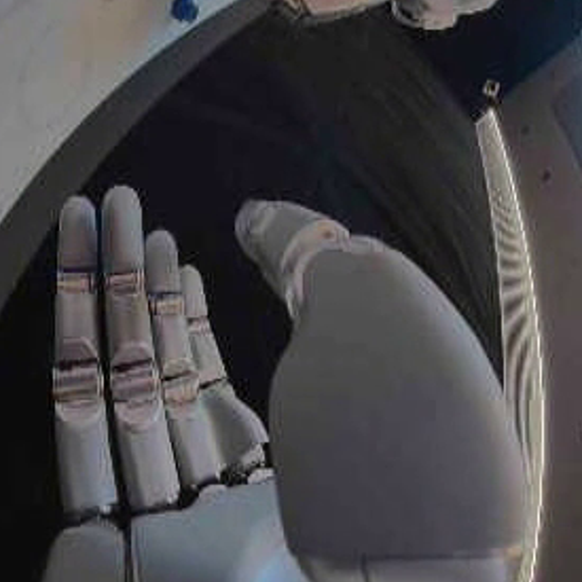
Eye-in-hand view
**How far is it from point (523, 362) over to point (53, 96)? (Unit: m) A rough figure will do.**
approximately 2.43 m

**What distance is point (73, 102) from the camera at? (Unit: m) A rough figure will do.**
approximately 0.16 m

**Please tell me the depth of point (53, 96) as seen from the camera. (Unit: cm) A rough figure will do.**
approximately 14 cm

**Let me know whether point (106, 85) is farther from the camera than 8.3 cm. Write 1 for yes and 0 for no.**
1

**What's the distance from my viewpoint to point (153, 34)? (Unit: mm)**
approximately 208 mm

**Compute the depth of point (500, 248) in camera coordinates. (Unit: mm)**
approximately 2155 mm

